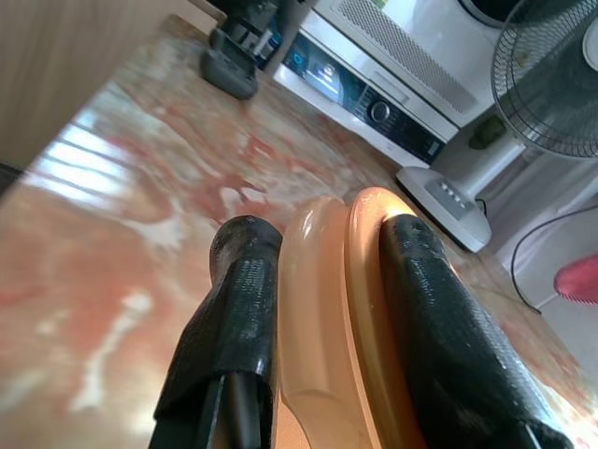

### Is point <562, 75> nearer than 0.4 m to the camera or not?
Nope

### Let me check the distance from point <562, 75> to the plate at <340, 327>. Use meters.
0.796 m or so.

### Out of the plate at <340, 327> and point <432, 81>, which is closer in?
The plate at <340, 327> is nearer the lens.

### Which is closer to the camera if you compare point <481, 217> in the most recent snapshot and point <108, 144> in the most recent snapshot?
Point <108, 144> in the most recent snapshot is closer to the camera.

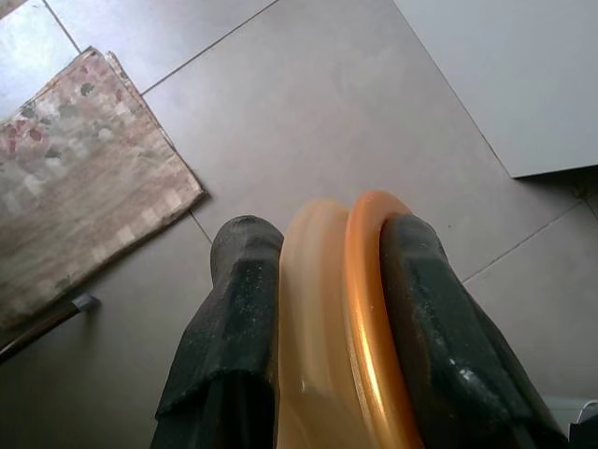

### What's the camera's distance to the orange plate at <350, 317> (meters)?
0.069 m or so.

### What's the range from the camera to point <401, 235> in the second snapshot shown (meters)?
About 0.080 m.

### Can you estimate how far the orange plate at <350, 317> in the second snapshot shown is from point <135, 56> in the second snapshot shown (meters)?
My estimate is 0.714 m.

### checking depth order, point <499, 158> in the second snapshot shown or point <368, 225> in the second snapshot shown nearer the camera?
Point <368, 225> in the second snapshot shown, I think.

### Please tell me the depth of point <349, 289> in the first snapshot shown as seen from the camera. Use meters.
The depth is 0.073 m.

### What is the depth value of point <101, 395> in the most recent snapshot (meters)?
0.687 m from the camera.

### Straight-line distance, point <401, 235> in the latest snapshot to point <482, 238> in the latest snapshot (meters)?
Estimated: 0.654 m.

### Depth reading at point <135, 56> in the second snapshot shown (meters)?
Approximately 0.645 m.

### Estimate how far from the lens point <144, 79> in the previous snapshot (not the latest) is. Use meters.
I'd say 0.420 m.

